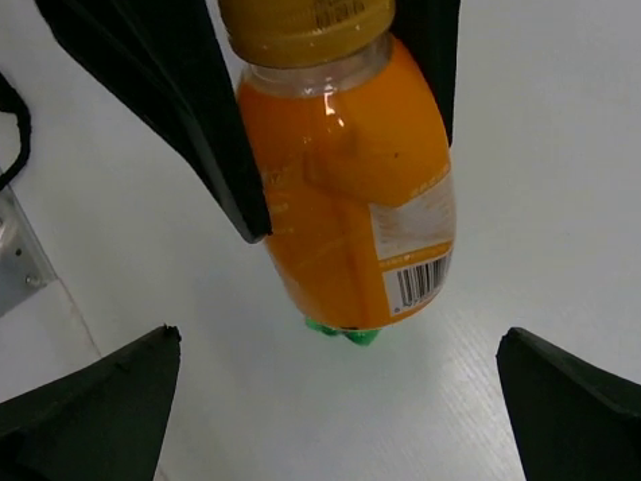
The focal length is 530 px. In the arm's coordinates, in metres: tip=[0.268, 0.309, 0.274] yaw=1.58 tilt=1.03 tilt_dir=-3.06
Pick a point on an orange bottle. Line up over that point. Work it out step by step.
Orange bottle: pixel (345, 130)
Where the gripper would land: (350, 340)
Offset right in the picture ≈ 0.006 m
Offset up in the picture ≈ 0.047 m
Picture right, in the arm's axes = (cos(yaw), sin(yaw)) = (cos(1.58), sin(1.58)) = (-0.009, 1.000)
Picture up, in the arm's axes = (-sin(yaw), cos(yaw)) = (-1.000, -0.009)
Move = offset right × picture right + offset up × picture up = 0.006 × (-0.009, 1.000) + 0.047 × (-1.000, -0.009) = (-0.047, 0.006) m
Target = tip + move = (0.268, 0.309) + (-0.047, 0.006) = (0.221, 0.315) m
Length of the move = √((-0.047)² + 0.006²) = 0.047 m
Lined up before moving (within 0.02 m)? 0.047 ≥ 0.02, so no
